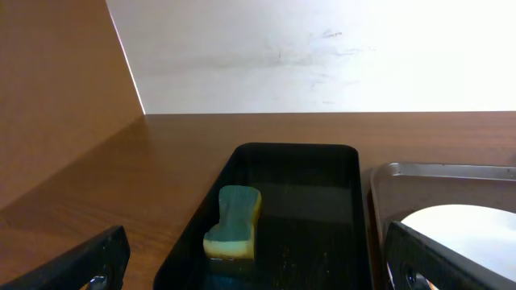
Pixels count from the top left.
Gripper aimed at the sponge, within 2 inches? Answer: No
How should I move — left/right, up/down — so the gripper aims at the narrow black tray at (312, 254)? Give it in inches. Round it. Answer: 2 inches right, 6 inches down
How much further along its pointing direction must the tool tip go to reach the level of the sponge? Give it in inches. Round it. Answer: 5 inches
Along the approach direction, how far must the gripper still advance to reach the narrow black tray? Give it in inches. Round it. Answer: 5 inches
